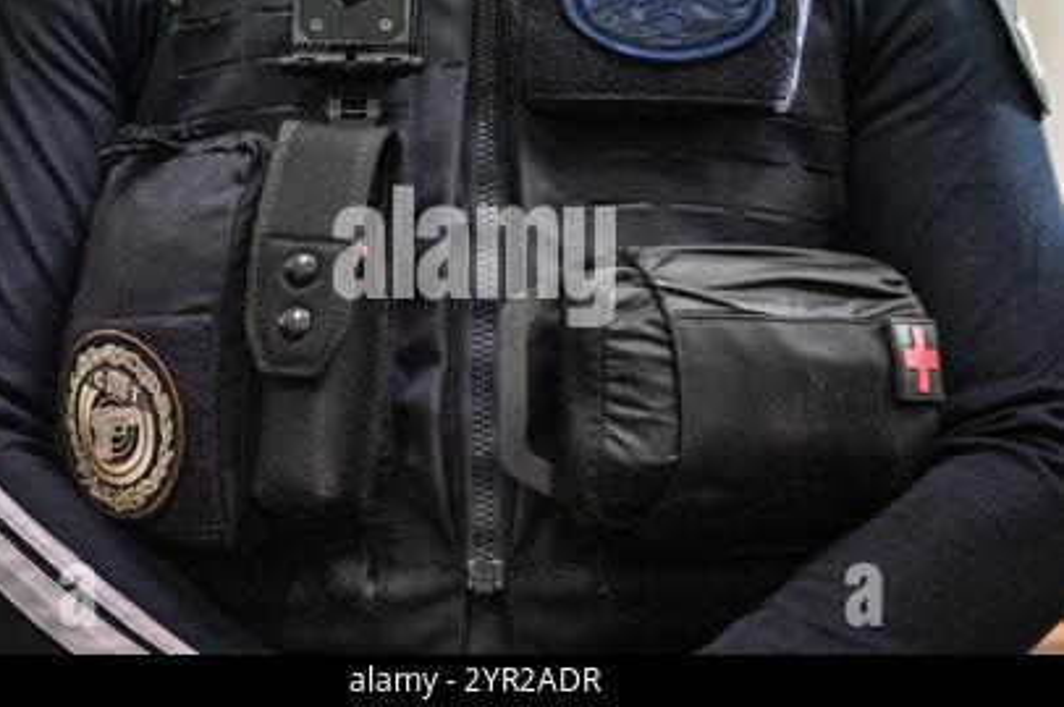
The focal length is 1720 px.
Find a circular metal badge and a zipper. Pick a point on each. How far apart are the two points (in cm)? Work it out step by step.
Circular metal badge: pixel (121, 425), depth ~ 81.1 cm
Zipper: pixel (483, 273), depth ~ 83.7 cm
Gap in the image plane ~ 18.5 cm
Depth gap = 83.7 - 81.1 = 2.6 cm
Total distance = sqrt(gap in the image plane**2 + depth gap**2) = sqrt(18.5**2 + 2.6**2) = 18.7 cm
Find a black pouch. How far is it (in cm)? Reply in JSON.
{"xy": [737, 399], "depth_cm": 78.4}
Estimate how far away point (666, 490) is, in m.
0.781
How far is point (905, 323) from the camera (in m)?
0.816
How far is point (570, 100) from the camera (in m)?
0.843
